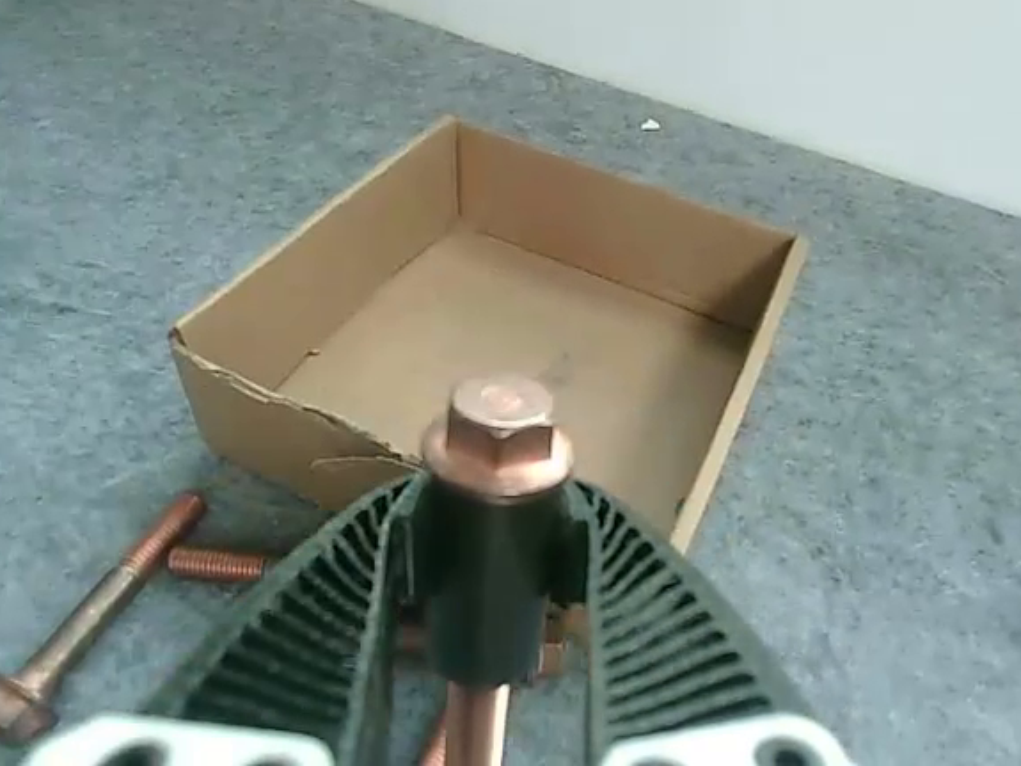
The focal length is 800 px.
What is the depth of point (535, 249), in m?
0.350
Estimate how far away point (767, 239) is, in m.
0.300
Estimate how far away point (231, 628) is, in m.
0.087
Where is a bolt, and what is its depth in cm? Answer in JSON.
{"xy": [13, 711], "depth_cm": 18.7}
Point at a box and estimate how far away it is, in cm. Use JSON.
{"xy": [483, 255], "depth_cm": 34.6}
